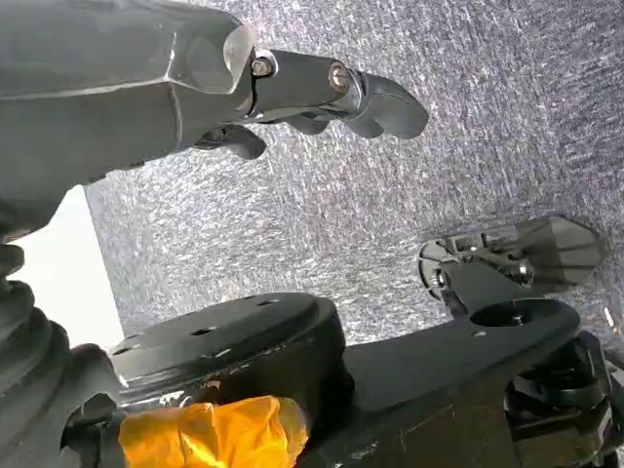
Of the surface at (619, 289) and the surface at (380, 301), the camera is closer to the surface at (619, 289).
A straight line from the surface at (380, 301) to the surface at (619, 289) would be 26.6 cm long.
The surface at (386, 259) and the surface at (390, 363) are 40.3 cm apart.
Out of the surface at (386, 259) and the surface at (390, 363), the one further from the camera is the surface at (386, 259).
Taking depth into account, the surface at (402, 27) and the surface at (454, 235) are 25.8 cm apart.
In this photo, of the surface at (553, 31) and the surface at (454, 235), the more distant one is the surface at (454, 235).
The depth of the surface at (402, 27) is 51.1 cm.
